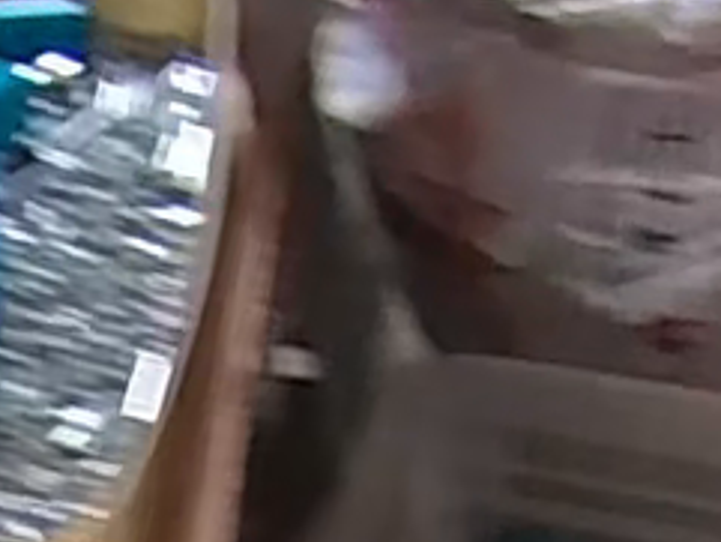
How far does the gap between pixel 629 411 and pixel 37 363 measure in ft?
1.684

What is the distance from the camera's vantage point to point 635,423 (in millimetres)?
1027

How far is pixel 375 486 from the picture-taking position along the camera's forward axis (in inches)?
42.18

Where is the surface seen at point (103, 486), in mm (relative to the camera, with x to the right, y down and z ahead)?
(-78, 65, 544)

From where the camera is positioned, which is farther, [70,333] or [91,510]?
[70,333]

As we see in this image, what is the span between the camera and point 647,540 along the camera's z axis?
1.097 m

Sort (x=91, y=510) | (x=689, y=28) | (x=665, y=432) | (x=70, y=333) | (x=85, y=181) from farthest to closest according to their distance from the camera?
(x=665, y=432) → (x=689, y=28) → (x=85, y=181) → (x=70, y=333) → (x=91, y=510)

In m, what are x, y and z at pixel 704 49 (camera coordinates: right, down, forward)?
(0.183, -0.118, 0.922)

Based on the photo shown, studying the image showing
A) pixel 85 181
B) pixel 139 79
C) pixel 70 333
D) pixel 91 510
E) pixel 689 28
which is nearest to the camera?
pixel 91 510

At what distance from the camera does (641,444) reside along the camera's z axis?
40.83 inches

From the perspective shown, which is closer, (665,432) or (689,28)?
(689,28)

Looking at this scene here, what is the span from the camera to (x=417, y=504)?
1089 mm

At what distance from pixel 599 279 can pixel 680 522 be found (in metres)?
0.156

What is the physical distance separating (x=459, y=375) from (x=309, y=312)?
431 millimetres

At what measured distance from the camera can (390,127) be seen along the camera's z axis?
1.111 meters

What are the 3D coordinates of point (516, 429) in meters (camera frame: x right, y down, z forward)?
(0.093, 0.094, 1.050)

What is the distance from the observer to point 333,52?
1.161 meters

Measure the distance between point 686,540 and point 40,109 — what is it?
1.771 ft

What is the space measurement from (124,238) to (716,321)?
0.531 meters

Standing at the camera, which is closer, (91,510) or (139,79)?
(91,510)

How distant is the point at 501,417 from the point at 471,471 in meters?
0.050

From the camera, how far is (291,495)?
130.0 cm

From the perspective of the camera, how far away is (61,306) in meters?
0.605
